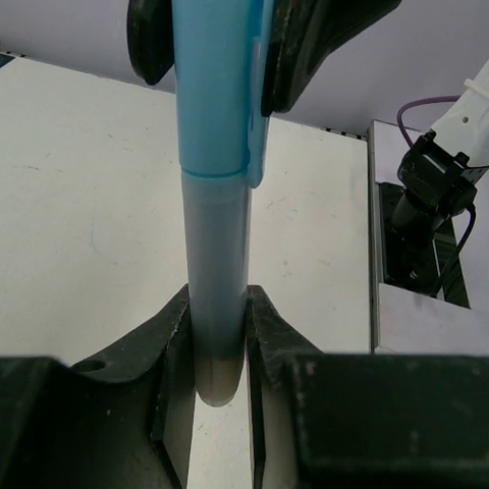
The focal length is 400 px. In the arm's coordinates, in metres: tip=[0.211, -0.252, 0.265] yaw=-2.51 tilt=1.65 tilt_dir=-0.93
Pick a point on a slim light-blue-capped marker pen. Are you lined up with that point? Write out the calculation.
Slim light-blue-capped marker pen: at (217, 122)
Spot straight below the gripper: (191, 474)
Error right in the picture: about -0.009 m (as if seen from straight overhead; perspective puts the point's pixel right of the landing spot)
Error up in the picture: about -0.019 m (as if seen from straight overhead; perspective puts the point's pixel above the landing spot)
Picture right, in the arm's axes = (cos(yaw), sin(yaw)) = (cos(-2.51), sin(-2.51)) = (-0.807, -0.590)
Picture up, in the arm's axes = (-sin(yaw), cos(yaw)) = (0.590, -0.807)
Move = error right * picture right + error up * picture up = -0.009 * (-0.807, -0.590) + (-0.019) * (0.590, -0.807) = (-0.004, 0.021) m
New position = tip + move = (0.211, -0.252) + (-0.004, 0.021) = (0.207, -0.231) m
Distance to move = sqrt((-0.004)^2 + 0.021^2) = 0.021 m
Lined up (within 0.02 m)? 0.021 >= 0.02, so no
